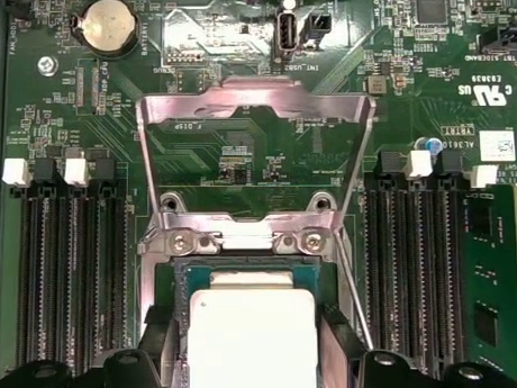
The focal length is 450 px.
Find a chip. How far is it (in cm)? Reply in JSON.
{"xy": [431, 3], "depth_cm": 17.1}
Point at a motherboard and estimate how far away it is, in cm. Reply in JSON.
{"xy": [463, 54], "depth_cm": 16.9}
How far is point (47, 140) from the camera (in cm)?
16.6
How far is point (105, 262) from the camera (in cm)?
15.8
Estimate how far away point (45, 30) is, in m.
0.17
